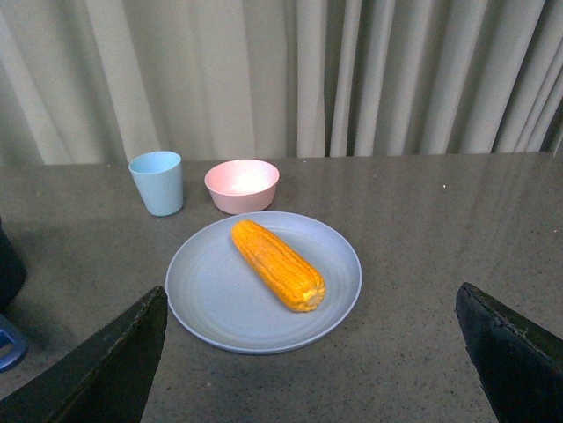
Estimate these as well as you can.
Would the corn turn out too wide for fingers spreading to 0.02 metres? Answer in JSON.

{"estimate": true}

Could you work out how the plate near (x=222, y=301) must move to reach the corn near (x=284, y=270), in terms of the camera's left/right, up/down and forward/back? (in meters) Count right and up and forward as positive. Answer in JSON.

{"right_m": 0.071, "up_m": 0.038, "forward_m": -0.018}

